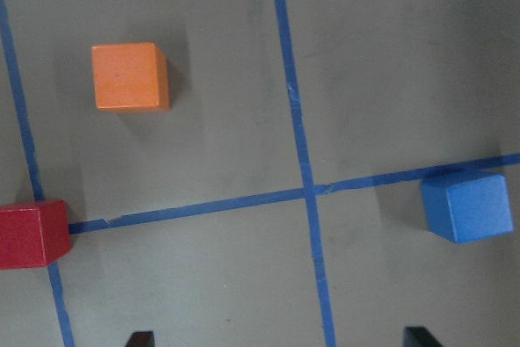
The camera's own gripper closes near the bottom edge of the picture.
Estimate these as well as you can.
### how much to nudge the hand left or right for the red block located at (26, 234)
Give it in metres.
0.188 meters left, approximately.

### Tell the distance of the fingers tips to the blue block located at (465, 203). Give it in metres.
Roughly 0.242 meters.

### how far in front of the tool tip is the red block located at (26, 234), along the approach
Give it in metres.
0.168 meters or so.

